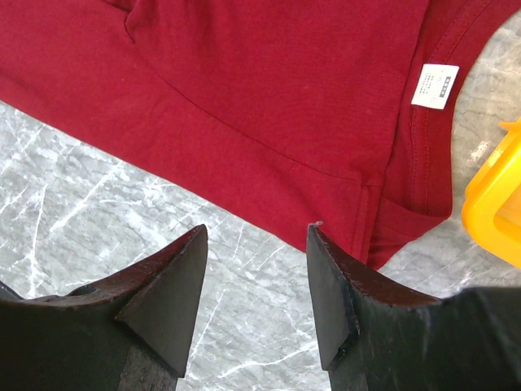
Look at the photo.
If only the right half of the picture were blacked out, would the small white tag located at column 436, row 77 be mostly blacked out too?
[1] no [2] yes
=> [2]
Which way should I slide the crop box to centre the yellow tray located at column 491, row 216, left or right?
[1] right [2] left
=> [1]
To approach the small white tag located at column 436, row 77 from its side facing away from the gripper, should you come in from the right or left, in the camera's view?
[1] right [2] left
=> [1]
